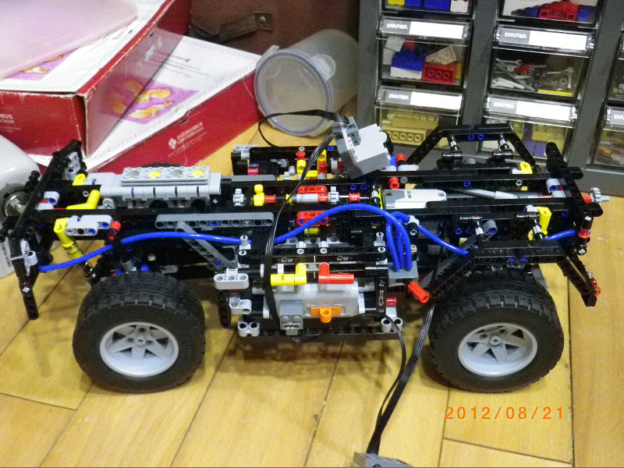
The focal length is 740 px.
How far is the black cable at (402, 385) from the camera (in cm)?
52.2
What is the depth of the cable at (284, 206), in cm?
54.4
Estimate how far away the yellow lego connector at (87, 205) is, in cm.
57.2
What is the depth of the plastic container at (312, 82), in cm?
90.1
